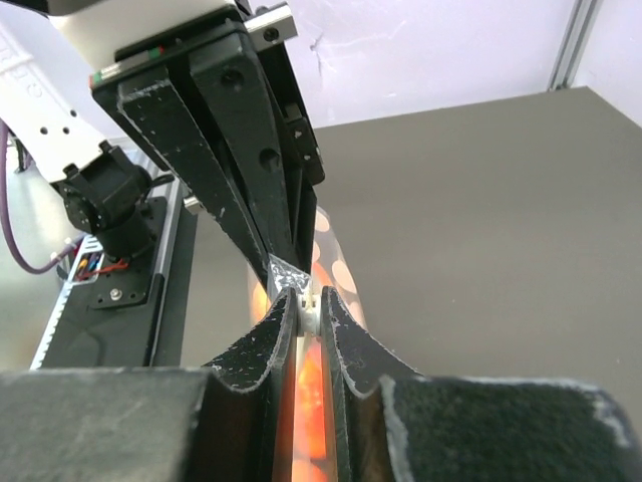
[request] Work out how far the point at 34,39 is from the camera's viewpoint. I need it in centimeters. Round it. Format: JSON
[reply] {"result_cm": 62}
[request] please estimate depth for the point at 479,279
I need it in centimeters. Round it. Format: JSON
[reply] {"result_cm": 45}
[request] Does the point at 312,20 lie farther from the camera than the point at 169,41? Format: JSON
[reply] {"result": true}
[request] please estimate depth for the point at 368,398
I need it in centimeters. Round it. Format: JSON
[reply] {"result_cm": 4}
